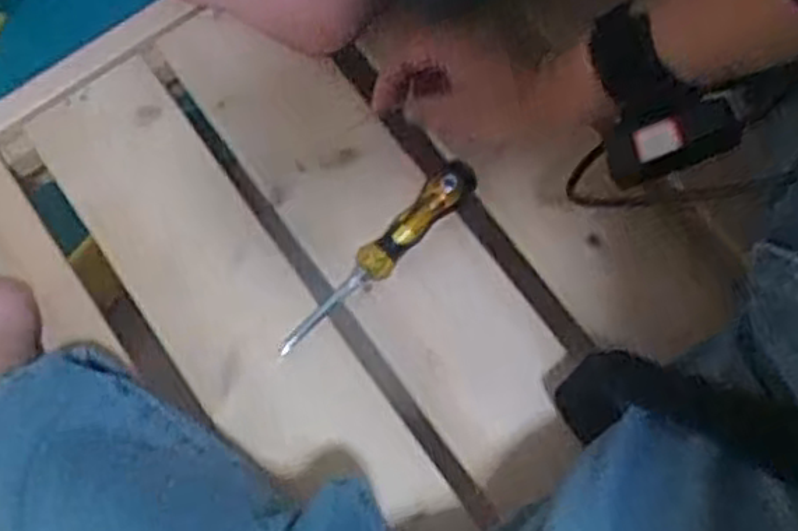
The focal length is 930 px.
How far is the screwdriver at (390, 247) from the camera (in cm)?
59.6
